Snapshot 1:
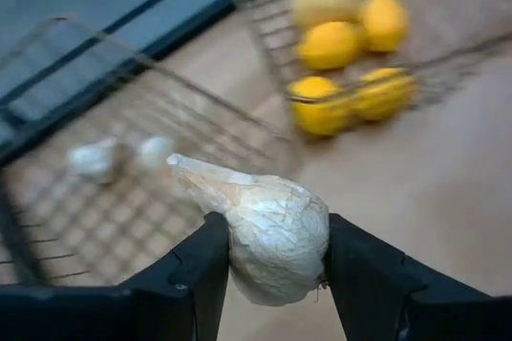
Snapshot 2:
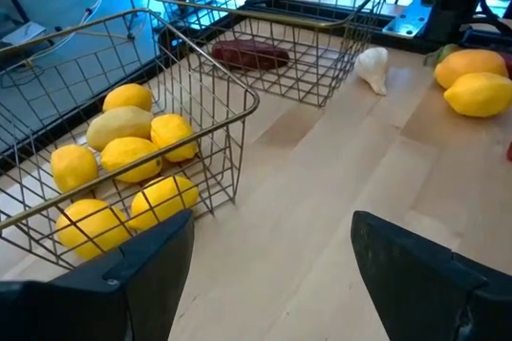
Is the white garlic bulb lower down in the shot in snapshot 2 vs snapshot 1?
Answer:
No
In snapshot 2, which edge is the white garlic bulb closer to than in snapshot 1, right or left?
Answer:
Right
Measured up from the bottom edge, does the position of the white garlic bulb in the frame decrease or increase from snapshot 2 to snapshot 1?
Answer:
Decrease
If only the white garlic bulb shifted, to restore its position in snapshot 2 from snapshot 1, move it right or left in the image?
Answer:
Right
